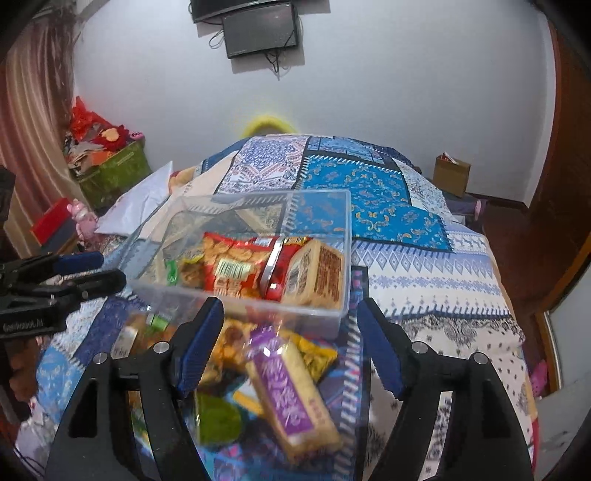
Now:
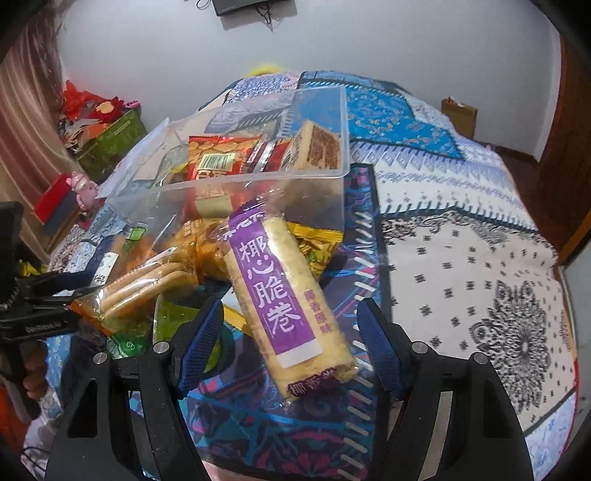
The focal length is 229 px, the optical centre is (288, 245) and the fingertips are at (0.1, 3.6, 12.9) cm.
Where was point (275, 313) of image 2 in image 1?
[287, 413]
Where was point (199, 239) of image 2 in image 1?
[220, 341]
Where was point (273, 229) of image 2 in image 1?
[287, 356]
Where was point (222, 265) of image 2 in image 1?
[242, 367]
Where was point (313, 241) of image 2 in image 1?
[314, 355]
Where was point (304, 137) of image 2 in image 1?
[312, 260]
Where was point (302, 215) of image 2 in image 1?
[306, 330]
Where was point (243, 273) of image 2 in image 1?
[263, 384]
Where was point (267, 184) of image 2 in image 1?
[282, 313]
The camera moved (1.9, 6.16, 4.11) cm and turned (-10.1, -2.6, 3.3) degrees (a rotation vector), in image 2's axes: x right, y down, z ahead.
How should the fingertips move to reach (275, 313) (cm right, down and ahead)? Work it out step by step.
Match in image 1: (287, 413)
Lens distortion: too large to triangulate
Depth ≈ 11.3 cm
Right of the camera = (x - centre x) × depth / focal length = (275 - 288) × 11.3 / 229 = -0.6 cm
Down from the camera = (y - centre y) × depth / focal length = (313 - 245) × 11.3 / 229 = 3.4 cm
From the fingertips = (right, down, depth) - fingertips = (-0.6, 3.4, 11.3) - (0.1, 3.6, 12.9) = (-0.7, -0.2, -1.6) cm
Between the fingers? yes
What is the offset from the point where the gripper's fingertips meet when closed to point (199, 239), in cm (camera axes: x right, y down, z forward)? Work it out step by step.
Match in image 1: (220, 341)
Lens distortion: too large to triangulate
Depth ≈ 17.3 cm
Right of the camera ≈ -7.1 cm
Down from the camera ≈ -0.5 cm
From the fingertips = (right, down, depth) - fingertips = (-7.1, -0.5, 17.3) - (0.1, 3.6, 12.9) = (-7.2, -4.1, 4.4) cm
Between the fingers? no
